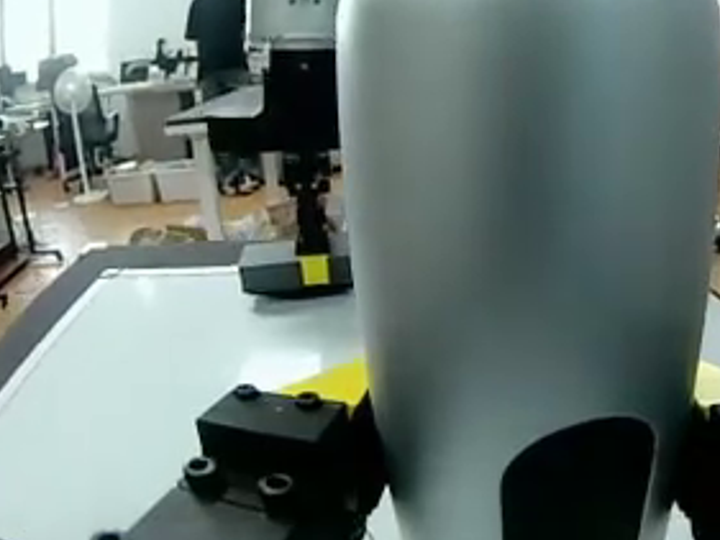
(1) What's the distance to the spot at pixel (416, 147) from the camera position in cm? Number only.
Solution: 6.6
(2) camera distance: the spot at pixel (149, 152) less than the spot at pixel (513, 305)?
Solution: Nope.
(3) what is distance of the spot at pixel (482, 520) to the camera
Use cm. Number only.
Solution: 8.1
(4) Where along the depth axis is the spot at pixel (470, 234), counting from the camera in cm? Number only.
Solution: 6.5
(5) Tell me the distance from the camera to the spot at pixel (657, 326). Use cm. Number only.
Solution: 6.6
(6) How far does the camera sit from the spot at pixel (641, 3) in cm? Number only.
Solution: 5.2
